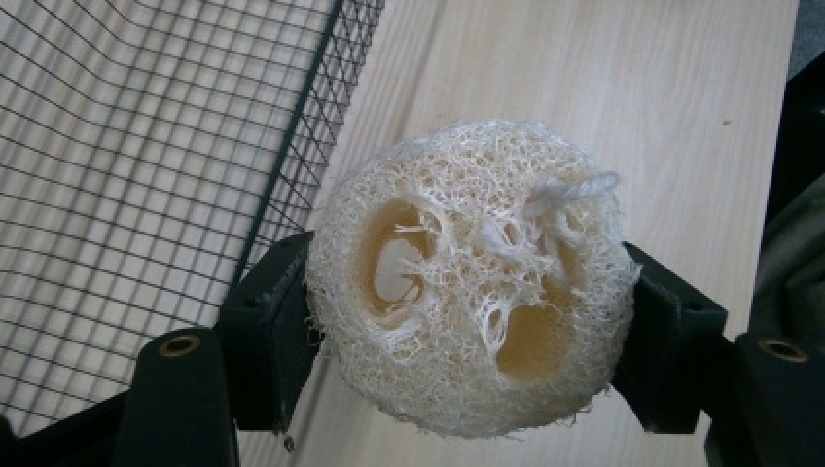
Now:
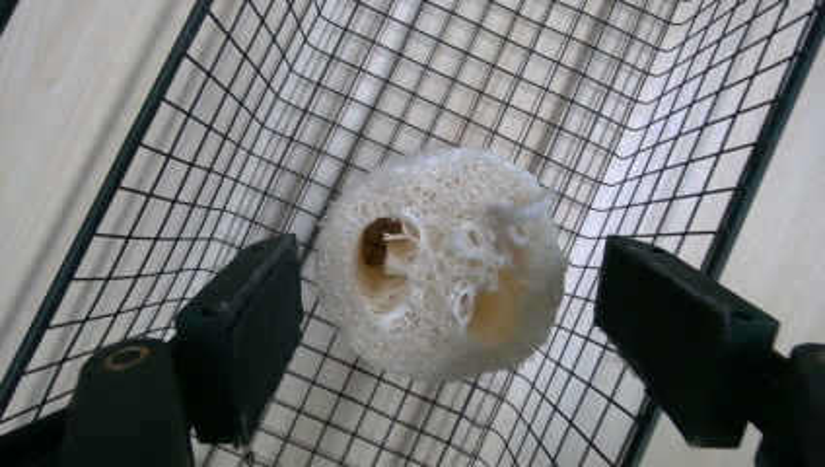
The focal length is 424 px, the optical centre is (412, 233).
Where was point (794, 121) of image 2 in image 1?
[491, 44]
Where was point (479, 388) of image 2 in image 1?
hidden
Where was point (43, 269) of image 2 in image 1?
out of view
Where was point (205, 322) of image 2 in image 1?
on the gripper
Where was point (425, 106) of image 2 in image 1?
[211, 71]
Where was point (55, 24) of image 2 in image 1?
out of view
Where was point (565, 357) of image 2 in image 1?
hidden
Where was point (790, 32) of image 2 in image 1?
out of view
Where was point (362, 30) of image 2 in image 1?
[162, 27]
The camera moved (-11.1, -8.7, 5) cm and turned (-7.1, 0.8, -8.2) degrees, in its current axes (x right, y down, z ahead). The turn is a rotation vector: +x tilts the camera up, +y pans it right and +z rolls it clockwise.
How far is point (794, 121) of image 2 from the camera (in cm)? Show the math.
Same point in image 1: (491, 44)
Lens distortion: small
With the camera's turn undone = (491, 44) rotated by (7.1, -0.8, 8.2) degrees = (521, -8)
Parallax in x = 521 − 794 = -273 px
Pixels from centre = 521 − 412 = 109 px
Depth = (focal length × move right − pixels from centre × move ahead) / parallax = (424 × (-11.1) − 109 × 5) / (-273) = (-4706.4 − 545) / (-273) = -5251.4 / (-273) = 19.2 cm
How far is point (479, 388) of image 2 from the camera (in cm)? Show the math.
Same point in image 1: hidden, so can't triangulate
Depth ≈ 18.1 cm
